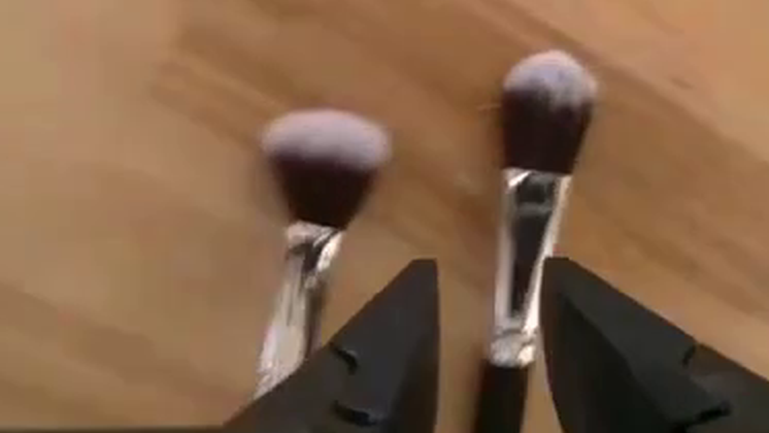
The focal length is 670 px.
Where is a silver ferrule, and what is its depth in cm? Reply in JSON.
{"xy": [532, 188], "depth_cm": 15.8}
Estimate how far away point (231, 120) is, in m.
0.149
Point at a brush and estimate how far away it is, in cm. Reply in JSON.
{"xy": [551, 87], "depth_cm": 15.5}
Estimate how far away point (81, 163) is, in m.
0.144
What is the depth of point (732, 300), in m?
0.178
